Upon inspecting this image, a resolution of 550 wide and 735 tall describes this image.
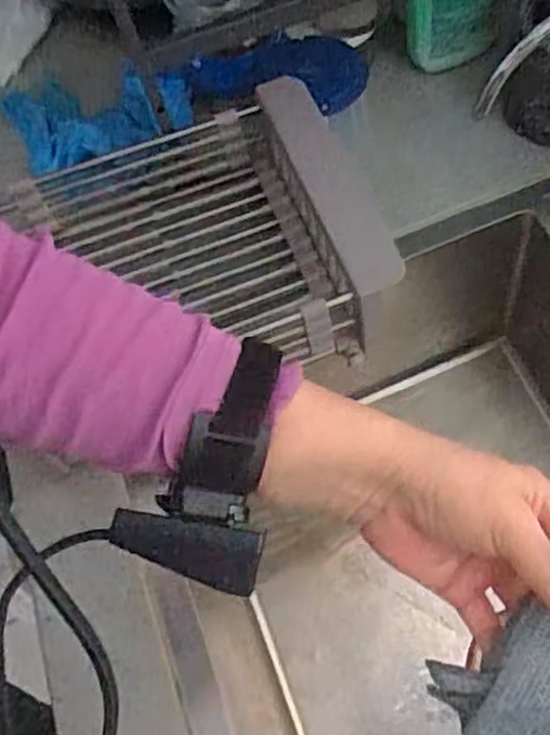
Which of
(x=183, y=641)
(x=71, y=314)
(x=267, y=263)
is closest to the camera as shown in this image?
(x=71, y=314)

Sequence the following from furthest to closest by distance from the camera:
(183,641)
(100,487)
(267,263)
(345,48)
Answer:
(345,48) → (267,263) → (100,487) → (183,641)

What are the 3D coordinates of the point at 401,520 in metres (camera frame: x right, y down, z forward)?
(0.060, 0.071, 0.345)

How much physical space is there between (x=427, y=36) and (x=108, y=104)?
0.301m

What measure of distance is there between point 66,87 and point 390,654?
0.604m

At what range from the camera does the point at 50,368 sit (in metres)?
0.322

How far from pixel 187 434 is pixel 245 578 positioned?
0.248 feet

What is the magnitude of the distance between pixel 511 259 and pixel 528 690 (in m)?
0.378

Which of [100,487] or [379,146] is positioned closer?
[100,487]

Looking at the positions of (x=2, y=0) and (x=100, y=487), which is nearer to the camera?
(x=100, y=487)

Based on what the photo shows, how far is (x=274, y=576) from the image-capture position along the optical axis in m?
0.709

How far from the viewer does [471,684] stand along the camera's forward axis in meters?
0.378

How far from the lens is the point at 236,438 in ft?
1.087

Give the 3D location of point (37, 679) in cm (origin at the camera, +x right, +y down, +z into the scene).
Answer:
(-14.3, 18.9, 49.0)

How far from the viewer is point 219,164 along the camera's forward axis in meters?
0.615

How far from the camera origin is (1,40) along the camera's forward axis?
79.9cm

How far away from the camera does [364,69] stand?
0.678 meters

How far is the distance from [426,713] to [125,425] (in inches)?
17.19

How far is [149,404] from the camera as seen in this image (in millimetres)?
328

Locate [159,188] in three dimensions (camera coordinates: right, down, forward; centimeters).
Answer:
(-9.6, -15.2, 62.3)

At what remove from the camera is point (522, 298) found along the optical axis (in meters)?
0.667

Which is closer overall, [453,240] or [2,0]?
[453,240]

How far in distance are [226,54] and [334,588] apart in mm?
486
